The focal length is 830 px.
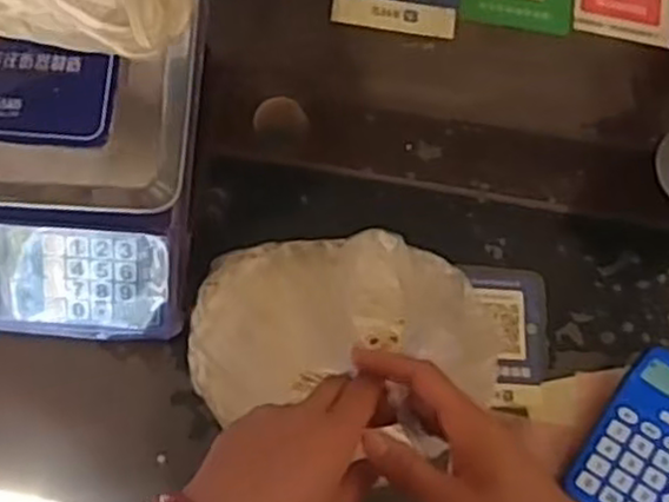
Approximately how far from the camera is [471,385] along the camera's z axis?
0.65 m

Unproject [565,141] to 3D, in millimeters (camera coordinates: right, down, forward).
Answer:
(222, -107, 832)

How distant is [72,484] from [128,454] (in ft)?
0.18

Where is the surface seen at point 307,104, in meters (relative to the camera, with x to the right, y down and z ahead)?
(-0.028, -0.146, 0.816)

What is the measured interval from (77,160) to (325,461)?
1.381 feet

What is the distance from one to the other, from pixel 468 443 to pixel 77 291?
1.260ft

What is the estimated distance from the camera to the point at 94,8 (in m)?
0.48

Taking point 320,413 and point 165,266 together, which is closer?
point 320,413

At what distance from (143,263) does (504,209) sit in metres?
0.35

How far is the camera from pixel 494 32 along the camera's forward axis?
855 mm

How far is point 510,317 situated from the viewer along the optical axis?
775mm

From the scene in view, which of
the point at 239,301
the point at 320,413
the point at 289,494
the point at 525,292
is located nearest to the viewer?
the point at 289,494

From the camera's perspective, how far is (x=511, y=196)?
2.659 feet

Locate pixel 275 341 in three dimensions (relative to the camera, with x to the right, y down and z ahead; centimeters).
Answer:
(-4.5, 6.7, 61.6)

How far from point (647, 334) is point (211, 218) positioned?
0.41 metres

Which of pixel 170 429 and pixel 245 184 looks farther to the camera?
pixel 245 184

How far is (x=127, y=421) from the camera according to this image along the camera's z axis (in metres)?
0.71

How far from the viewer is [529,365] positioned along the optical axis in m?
0.77

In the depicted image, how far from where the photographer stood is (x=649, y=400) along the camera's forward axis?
739 mm

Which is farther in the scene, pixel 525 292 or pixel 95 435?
pixel 525 292

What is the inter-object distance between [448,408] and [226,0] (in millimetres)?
583

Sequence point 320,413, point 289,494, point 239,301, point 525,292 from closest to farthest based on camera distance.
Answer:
point 289,494 < point 320,413 < point 239,301 < point 525,292

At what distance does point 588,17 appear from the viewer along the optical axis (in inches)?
34.06
